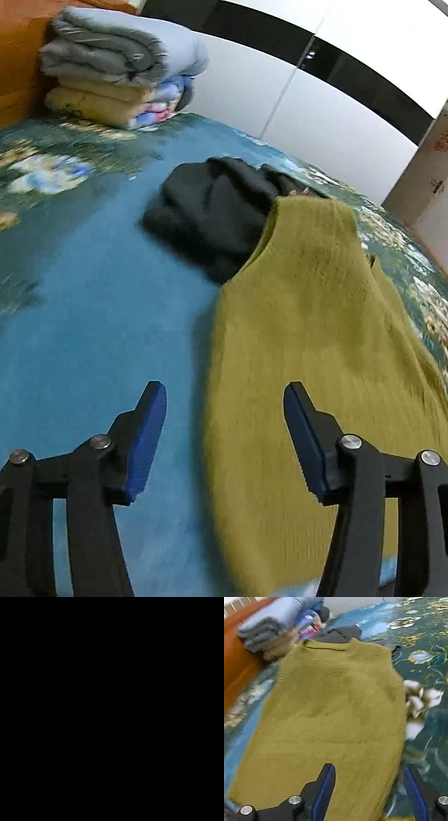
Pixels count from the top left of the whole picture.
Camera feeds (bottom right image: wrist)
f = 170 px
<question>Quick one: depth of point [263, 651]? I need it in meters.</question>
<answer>Maybe 1.294 m.</answer>
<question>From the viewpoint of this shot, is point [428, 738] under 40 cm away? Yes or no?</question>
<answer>Yes</answer>
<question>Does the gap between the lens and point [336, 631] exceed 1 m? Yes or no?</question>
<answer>No</answer>
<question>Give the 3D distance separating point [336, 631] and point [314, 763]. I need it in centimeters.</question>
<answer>That's roughly 46.5 cm.</answer>
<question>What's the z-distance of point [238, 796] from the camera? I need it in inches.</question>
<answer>Estimated at 12.9 in.</answer>
